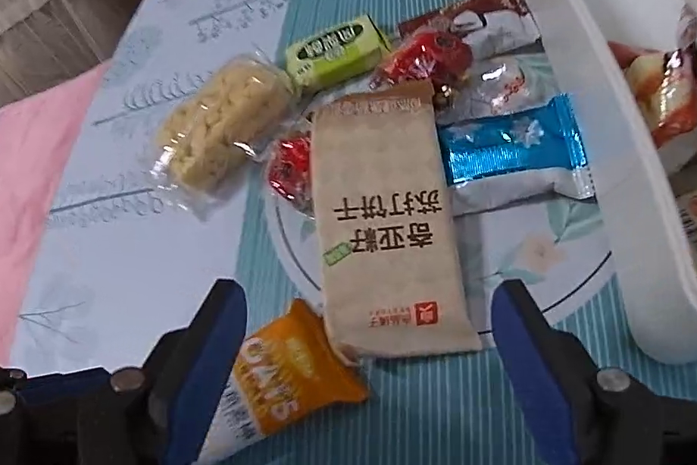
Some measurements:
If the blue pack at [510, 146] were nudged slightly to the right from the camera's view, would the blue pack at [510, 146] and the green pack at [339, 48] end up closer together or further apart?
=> further apart
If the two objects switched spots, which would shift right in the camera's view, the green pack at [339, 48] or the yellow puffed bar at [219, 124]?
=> the yellow puffed bar
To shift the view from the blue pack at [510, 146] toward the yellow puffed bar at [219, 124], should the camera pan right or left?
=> left
